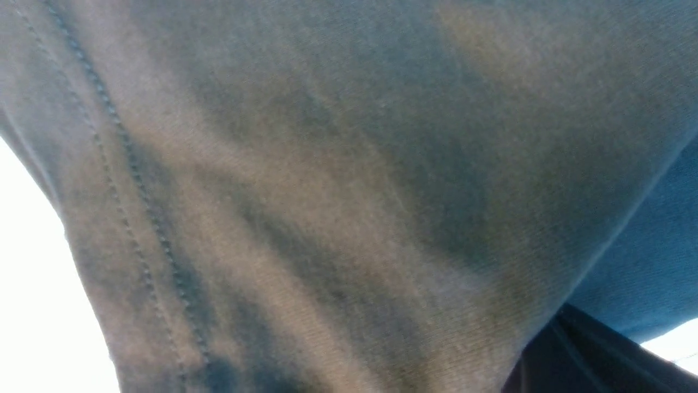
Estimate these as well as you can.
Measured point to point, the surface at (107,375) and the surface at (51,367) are 0.7 in apart.
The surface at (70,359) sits 6.0 in from the camera.
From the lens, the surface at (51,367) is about 6.0 in away.
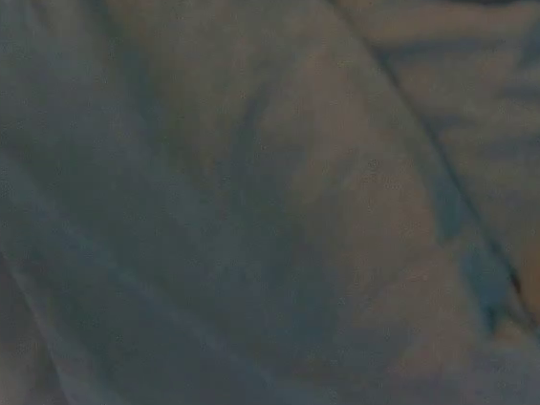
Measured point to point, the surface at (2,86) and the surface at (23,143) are 1.0 in apart.
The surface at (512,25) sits 13.9 in from the camera.
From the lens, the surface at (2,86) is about 14.5 in away.
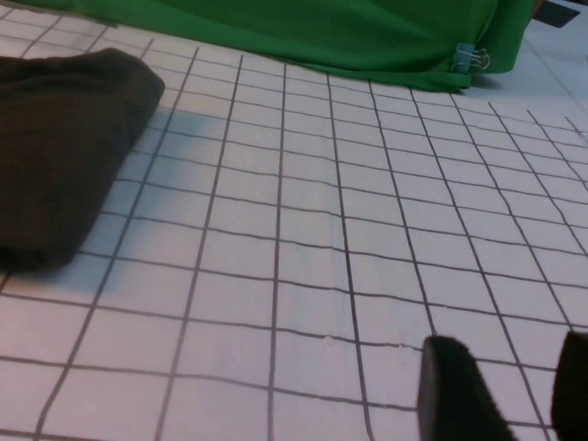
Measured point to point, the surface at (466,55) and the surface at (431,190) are 9.4 in apart.
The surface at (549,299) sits 13.9 in from the camera.
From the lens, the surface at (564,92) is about 26.6 in away.
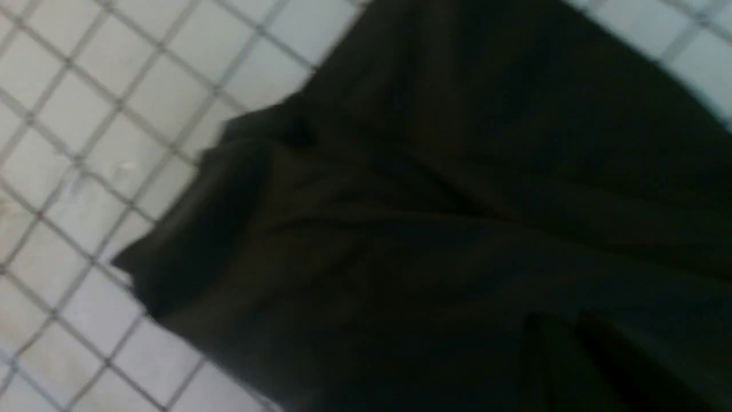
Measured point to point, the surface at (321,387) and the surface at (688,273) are 6.8 in apart.
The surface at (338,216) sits 9.9 in from the camera.
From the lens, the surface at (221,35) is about 11.4 in away.
